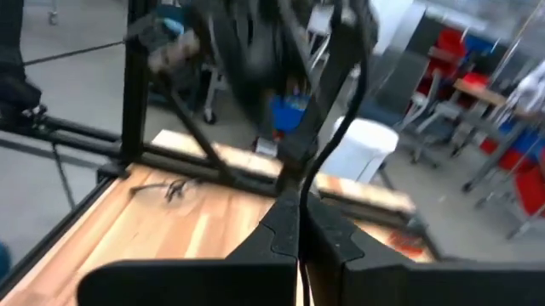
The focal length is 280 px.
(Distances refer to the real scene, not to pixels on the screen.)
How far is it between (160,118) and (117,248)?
2097 millimetres

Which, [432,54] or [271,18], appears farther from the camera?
[432,54]

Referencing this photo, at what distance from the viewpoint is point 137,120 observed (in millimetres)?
555

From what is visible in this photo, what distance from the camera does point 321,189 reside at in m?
0.710

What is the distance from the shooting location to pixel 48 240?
40.4cm

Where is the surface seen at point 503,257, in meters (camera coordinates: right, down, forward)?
(1.799, 0.805, 2.139)

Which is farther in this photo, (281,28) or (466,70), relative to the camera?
(466,70)

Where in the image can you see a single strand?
(308, 180)

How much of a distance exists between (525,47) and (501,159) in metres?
2.623

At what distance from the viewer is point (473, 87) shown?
11.251 feet

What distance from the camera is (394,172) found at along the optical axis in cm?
289.5

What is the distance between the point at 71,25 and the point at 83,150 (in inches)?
168.64

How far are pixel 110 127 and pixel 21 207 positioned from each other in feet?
2.894

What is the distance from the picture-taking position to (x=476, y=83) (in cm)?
354.4

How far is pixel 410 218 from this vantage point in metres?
0.717

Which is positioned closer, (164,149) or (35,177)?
(164,149)

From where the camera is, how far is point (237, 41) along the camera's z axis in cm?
16.7

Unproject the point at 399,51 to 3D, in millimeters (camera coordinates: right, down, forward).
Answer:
(1247, -1021, 2713)
